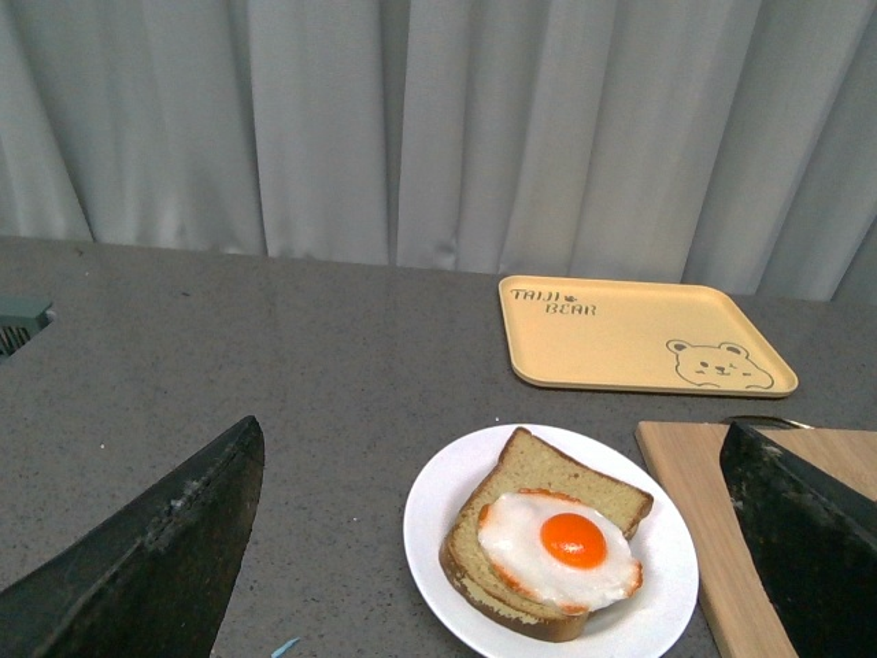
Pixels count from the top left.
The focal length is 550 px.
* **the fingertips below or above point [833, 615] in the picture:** above
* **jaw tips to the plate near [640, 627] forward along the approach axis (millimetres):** 119
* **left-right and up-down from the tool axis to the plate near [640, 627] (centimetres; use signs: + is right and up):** (11, -25)
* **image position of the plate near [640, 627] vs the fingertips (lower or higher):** lower
